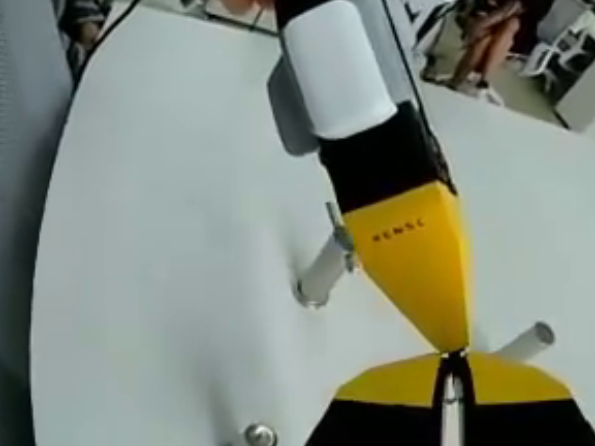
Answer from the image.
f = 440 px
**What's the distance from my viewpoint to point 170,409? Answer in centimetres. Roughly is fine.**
Roughly 22 cm from the viewpoint.

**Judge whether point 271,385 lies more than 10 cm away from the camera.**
Yes

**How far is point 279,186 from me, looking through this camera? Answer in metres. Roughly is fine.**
Somewhere near 0.35 m.

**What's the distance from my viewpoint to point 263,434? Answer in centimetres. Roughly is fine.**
Its depth is about 17 cm.

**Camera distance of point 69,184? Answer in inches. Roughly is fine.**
The depth is 11 in.

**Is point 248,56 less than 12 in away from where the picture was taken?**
No

